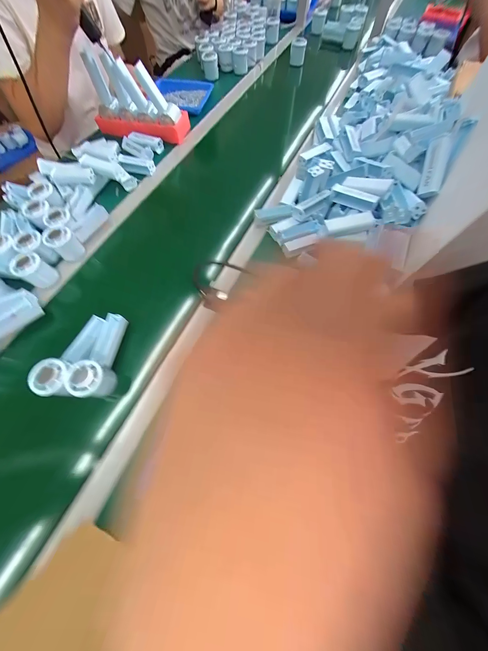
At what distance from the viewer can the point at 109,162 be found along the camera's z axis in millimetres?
595

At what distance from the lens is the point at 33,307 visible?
0.440 meters

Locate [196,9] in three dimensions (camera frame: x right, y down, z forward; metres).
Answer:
(-0.240, -1.600, 1.107)

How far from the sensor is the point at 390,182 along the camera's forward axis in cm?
45.7

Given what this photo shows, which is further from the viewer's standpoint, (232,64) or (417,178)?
(232,64)

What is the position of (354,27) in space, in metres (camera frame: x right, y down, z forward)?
(0.573, -1.546, 1.133)

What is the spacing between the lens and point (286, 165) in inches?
79.55

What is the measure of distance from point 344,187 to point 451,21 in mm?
1342

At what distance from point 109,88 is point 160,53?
1.028 metres

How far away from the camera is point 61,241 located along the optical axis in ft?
1.542

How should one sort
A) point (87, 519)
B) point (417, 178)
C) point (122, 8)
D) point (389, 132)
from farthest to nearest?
point (122, 8), point (389, 132), point (417, 178), point (87, 519)

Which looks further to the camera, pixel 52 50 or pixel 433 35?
pixel 433 35

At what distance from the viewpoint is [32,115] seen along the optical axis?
1.957 ft

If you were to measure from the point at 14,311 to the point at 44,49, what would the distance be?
2.111 feet

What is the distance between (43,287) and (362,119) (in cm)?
96.4

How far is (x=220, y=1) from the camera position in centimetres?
118.4

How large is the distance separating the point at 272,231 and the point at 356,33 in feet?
4.951

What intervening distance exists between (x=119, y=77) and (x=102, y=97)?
11.6 cm

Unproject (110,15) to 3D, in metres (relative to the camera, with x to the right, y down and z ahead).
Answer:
(-0.469, -1.085, 0.765)

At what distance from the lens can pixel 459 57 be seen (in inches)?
38.01

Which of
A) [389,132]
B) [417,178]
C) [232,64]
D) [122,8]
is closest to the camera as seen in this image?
[417,178]

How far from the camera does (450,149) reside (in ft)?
1.414
